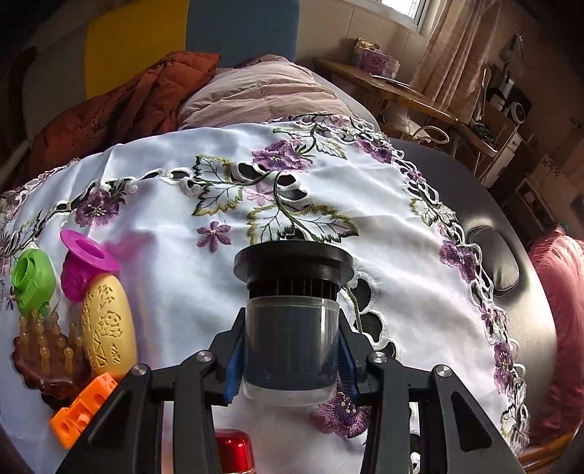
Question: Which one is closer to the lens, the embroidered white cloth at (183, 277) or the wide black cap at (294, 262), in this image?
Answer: The wide black cap

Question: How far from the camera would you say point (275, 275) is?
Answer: 8.9 cm

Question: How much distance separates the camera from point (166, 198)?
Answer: 17.0 cm

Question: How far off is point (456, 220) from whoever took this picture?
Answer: 23.5 cm

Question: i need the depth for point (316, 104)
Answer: 34.4 cm

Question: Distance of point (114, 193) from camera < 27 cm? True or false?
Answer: True

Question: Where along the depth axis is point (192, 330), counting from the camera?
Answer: 12.5 cm

